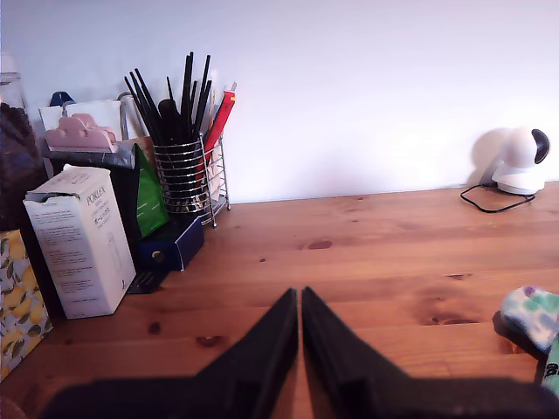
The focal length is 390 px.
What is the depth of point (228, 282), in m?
0.532
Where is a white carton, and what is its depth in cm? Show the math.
Pixel: (84, 241)
Endpoints: (62, 171), (100, 316)
Size in pixels = sqrt((100 - 62)^2 + (316 - 171)^2) = 150 px
True size: about 17.8 cm
Distance from the camera = focal length * true size / size in pixels = 390 * 17.8 / 150 = 46.3 cm
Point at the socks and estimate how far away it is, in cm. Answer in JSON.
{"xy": [531, 317], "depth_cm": 36.3}
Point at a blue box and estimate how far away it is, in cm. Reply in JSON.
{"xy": [170, 244], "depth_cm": 56.0}
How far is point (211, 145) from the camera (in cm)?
71.2
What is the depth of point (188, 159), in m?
0.665
